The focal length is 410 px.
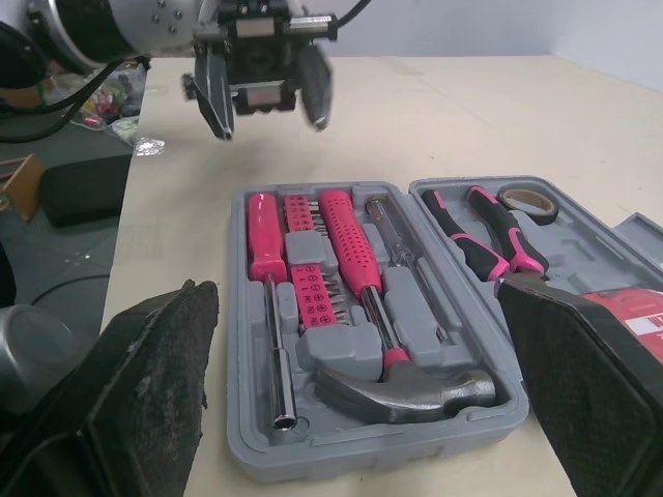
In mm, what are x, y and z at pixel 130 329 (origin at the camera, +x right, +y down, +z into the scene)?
(-33, 12, 67)

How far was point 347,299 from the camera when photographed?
21.7 centimetres

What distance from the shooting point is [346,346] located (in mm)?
179

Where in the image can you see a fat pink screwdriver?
(348, 243)

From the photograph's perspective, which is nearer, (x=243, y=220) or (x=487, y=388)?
(x=487, y=388)

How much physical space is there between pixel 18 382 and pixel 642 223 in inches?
17.72

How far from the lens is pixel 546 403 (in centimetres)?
7.9

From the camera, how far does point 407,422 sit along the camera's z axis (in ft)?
0.501

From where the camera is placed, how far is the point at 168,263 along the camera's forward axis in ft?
0.774

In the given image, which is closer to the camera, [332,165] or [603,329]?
[603,329]

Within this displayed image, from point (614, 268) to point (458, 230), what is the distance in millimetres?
93

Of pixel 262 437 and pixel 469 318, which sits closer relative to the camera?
pixel 262 437

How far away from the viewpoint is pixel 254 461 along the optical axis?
139 millimetres

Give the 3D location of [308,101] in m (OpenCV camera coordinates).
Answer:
(-0.013, -0.086, 0.230)

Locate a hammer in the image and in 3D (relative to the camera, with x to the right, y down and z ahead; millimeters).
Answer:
(413, 387), at (33, 53, 164)

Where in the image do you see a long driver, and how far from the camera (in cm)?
(267, 269), 22.0 cm

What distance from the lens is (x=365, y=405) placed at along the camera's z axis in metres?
0.158

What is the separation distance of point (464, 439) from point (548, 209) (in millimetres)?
209

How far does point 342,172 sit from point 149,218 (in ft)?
0.508

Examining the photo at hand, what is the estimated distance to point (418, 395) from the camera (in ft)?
0.528
